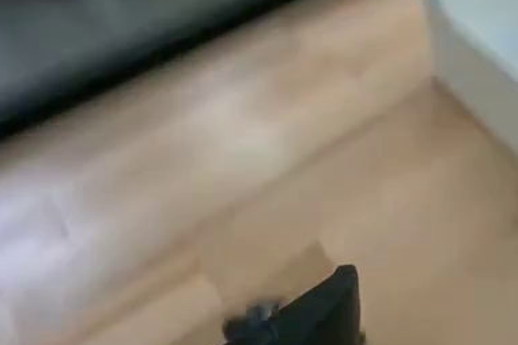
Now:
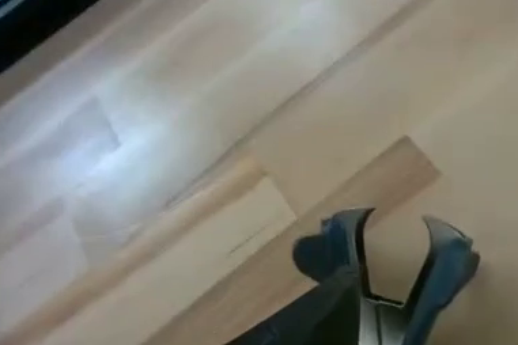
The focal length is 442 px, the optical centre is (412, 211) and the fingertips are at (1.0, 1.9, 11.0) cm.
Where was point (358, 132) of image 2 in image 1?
[280, 236]
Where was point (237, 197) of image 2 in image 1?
[173, 286]
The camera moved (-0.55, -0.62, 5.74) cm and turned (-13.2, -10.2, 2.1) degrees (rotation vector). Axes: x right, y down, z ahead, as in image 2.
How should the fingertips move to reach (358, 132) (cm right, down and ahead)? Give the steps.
Same point in image 1: (280, 236)
Lens distortion: small
Without the rotation = (280, 236) rotated by (13.2, 10.2, -2.1) degrees = (361, 137)
Disparity in y = 137 − 132 = 5 px, too small to triangulate
Depth ≈ 17.8 cm
Right of the camera = (x − centre x) × depth ÷ focal length = (358 − 412) × 17.8 ÷ 442 = -2.2 cm
Down from the camera = (y − centre y) × depth ÷ focal length = (132 − 211) × 17.8 ÷ 442 = -3.2 cm
From the fingertips = (right, down, depth) − fingertips = (-2.2, -3.2, 17.8) − (1.0, 1.9, 11.0) = (-3.2, -5.1, 6.8) cm
Between the fingers? no
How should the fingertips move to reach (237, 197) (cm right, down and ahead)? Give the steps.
Same point in image 1: (173, 286)
Lens distortion: small
Without the rotation = (173, 286) rotated by (13.2, 10.2, -2.1) degrees = (270, 188)
Disparity in x = 270 − 237 = 33 px
Pixels from centre = 270 − 412 = -142 px
Depth = (focal length × move right − pixels from centre × move ahead) ÷ disparity = (442 × (-0.55) − (-142) × 5.74) ÷ 33 = (-243.1 − (-815.08)) ÷ 33 = 571.98 ÷ 33 = 17.3 cm
Right of the camera = (x − centre x) × depth ÷ focal length = (237 − 412) × 17.3 ÷ 442 = -6.8 cm
Down from the camera = (y − centre y) × depth ÷ focal length = (197 − 211) × 17.3 ÷ 442 = -0.5 cm
From the fingertips = (right, down, depth) − fingertips = (-6.8, -0.5, 17.3) − (1.0, 1.9, 11.0) = (-7.8, -2.4, 6.3) cm
Between the fingers? no
